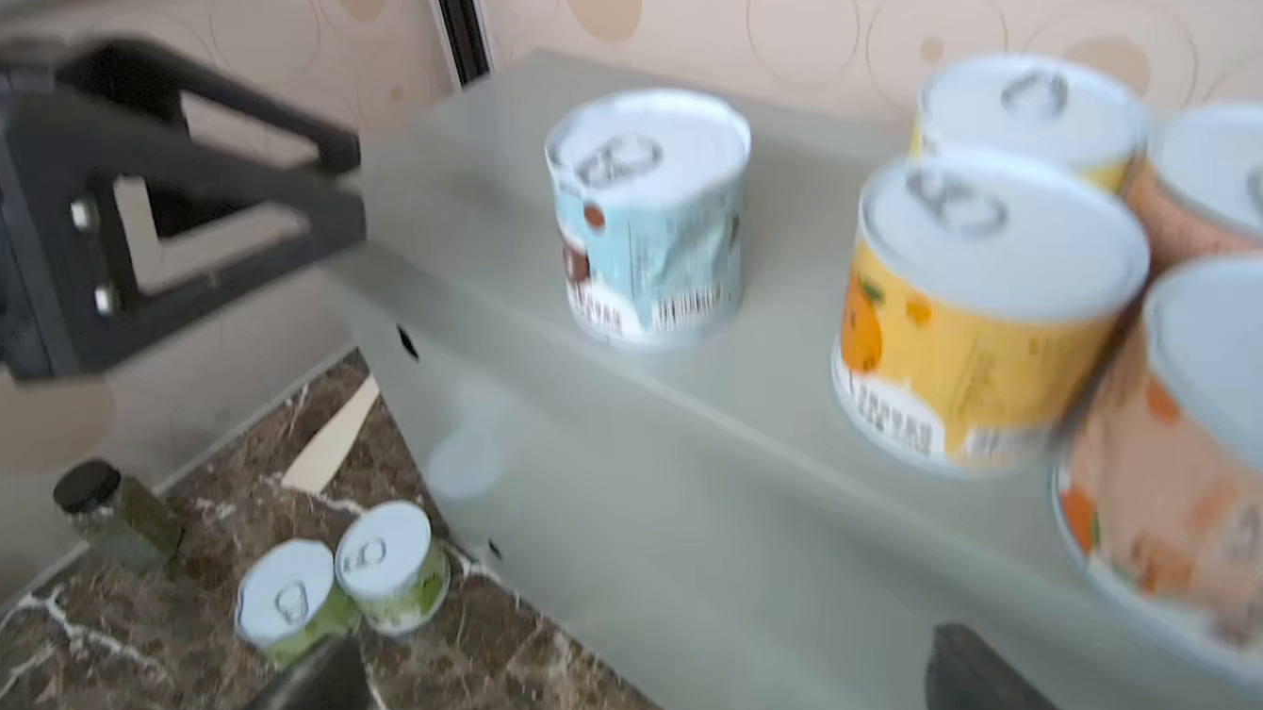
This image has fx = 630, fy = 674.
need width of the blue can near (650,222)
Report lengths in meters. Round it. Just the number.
0.07

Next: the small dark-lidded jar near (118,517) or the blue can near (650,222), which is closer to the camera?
blue can

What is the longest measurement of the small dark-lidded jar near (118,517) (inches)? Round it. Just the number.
4

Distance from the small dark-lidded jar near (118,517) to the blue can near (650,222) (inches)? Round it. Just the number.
23

